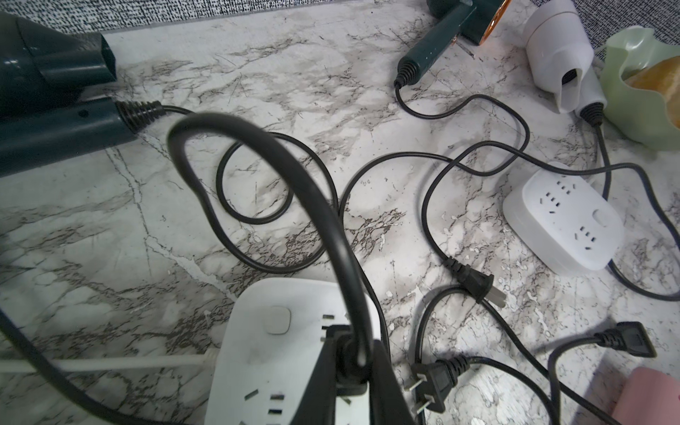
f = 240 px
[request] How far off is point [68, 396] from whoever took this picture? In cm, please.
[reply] 13.2 centimeters.
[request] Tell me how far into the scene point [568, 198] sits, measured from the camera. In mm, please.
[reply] 238 millimeters.
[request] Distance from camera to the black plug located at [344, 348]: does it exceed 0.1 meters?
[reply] No.
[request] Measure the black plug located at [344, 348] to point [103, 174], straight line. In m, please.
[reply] 0.234 meters.
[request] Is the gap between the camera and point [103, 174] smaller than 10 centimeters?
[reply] No.
